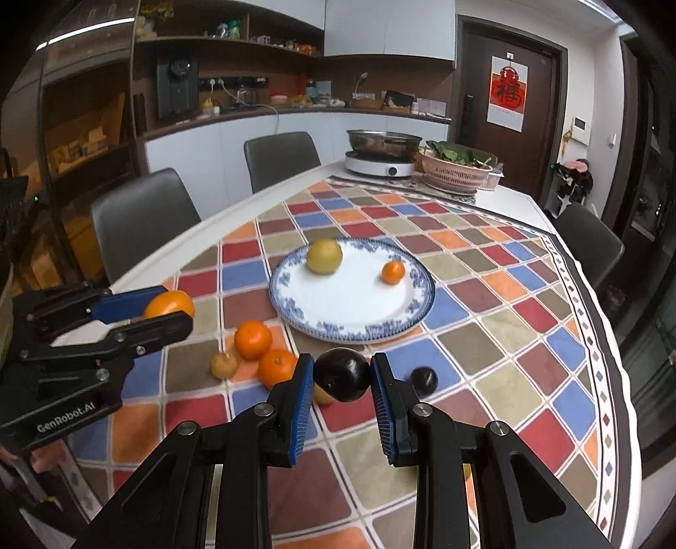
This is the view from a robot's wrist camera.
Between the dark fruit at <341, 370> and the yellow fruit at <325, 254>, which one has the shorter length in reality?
dark fruit

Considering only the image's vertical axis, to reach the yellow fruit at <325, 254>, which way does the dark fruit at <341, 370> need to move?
up

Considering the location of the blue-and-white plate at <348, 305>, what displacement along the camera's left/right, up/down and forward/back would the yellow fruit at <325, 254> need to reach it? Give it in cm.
right: 3.1, then down: 6.7, then back: 2.3

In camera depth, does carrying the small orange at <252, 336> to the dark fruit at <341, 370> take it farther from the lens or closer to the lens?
closer

